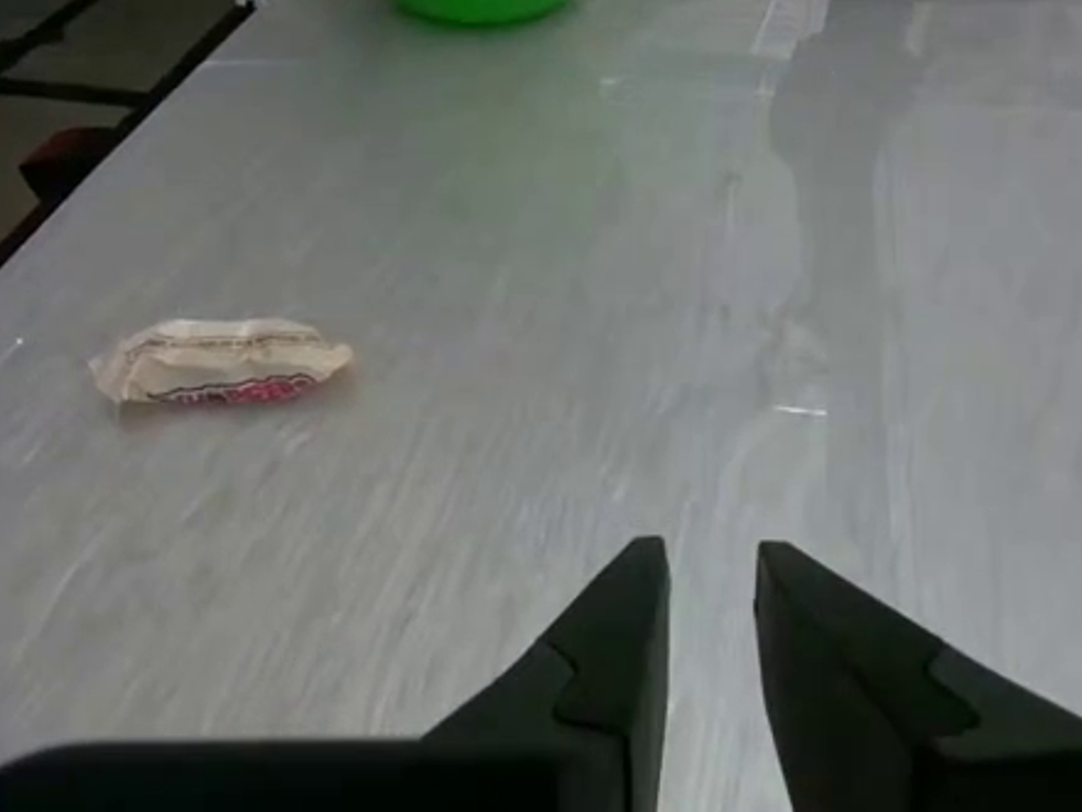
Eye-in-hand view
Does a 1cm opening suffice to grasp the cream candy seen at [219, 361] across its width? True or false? False
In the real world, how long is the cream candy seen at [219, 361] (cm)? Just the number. 8.2
